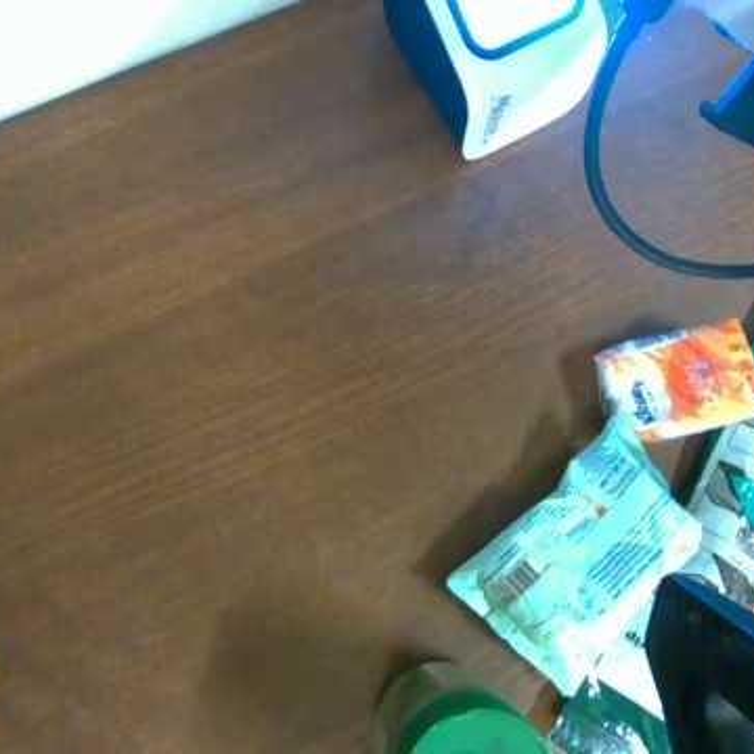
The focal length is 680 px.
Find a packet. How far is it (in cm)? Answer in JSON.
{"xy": [560, 579], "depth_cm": 34.0}
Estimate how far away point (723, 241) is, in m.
0.41
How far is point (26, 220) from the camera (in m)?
0.40
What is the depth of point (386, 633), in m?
0.36
